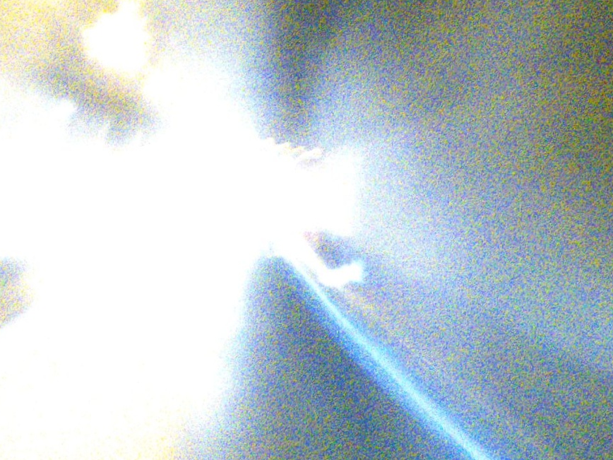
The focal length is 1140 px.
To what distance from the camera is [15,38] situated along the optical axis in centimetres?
2733

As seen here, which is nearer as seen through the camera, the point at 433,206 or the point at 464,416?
the point at 464,416

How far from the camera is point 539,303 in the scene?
11.1 metres

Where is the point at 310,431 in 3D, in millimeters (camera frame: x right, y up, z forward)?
(21, -1203, 7236)

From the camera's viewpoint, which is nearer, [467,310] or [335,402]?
[335,402]

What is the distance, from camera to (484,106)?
13816 mm

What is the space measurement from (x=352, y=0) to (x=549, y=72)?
1048 cm

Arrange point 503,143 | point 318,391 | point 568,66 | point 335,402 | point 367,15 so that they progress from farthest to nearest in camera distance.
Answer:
1. point 367,15
2. point 503,143
3. point 568,66
4. point 318,391
5. point 335,402

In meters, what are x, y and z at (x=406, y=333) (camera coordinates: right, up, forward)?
(0.99, -0.98, 11.53)

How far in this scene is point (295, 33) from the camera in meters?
27.4

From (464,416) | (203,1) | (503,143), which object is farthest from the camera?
(203,1)

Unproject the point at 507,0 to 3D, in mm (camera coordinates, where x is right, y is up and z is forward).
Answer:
(2175, 2384, 12523)

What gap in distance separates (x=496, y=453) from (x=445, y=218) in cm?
976

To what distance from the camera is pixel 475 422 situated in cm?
735

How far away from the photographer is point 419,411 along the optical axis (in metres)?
8.36

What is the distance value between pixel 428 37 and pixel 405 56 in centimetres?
180

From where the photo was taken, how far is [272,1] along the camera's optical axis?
22538 millimetres

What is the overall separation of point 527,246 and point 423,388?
3.83m

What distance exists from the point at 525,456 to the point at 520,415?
2.02 feet

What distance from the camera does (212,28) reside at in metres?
26.7

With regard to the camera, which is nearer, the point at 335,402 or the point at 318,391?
the point at 335,402

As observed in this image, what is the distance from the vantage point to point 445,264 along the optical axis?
15663 mm

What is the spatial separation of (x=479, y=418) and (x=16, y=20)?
19.9 meters
